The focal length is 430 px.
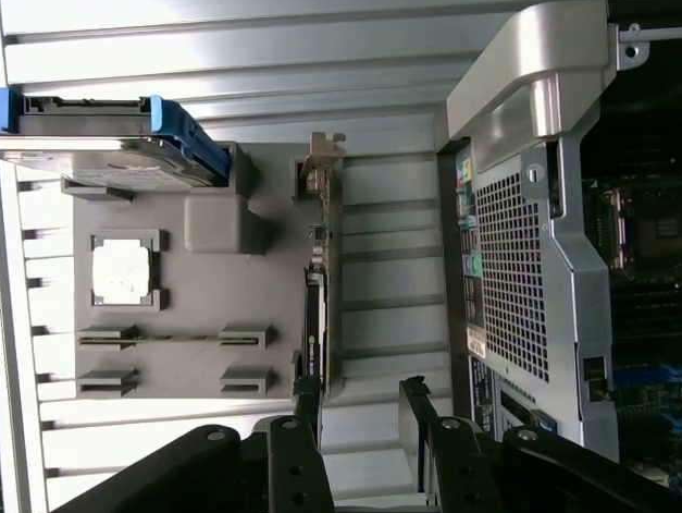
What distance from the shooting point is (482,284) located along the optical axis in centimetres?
30.1

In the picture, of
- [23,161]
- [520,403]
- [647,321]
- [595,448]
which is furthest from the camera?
[647,321]

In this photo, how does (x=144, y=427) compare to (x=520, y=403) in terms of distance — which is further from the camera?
(x=144, y=427)

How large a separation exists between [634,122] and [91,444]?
20.39 inches

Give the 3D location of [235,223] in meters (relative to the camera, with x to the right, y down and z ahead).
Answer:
(-0.051, -0.016, 0.207)

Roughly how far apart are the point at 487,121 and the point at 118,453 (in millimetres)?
384

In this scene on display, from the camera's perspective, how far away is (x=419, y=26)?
1.169 ft

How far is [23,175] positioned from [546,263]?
0.402 meters

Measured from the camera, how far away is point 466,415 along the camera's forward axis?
0.340 meters

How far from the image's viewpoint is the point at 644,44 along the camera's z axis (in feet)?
0.627

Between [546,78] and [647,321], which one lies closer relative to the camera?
[546,78]

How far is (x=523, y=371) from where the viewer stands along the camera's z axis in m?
0.244

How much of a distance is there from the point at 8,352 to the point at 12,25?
0.274 meters

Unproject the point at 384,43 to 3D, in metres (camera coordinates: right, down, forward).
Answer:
(0.036, -0.177, 0.356)

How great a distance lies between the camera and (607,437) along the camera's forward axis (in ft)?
0.621

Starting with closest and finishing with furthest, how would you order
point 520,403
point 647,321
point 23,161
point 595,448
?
1. point 595,448
2. point 23,161
3. point 520,403
4. point 647,321

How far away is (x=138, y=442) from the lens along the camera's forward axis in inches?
14.00

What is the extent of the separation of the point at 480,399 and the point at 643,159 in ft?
0.755

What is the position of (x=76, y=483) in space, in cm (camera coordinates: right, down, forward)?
(-22.6, 19.3, 35.7)

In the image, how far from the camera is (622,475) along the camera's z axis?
0.084 metres

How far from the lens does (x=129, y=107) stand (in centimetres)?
19.8

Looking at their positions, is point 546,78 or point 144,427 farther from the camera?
point 144,427

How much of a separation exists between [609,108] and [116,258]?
398 mm
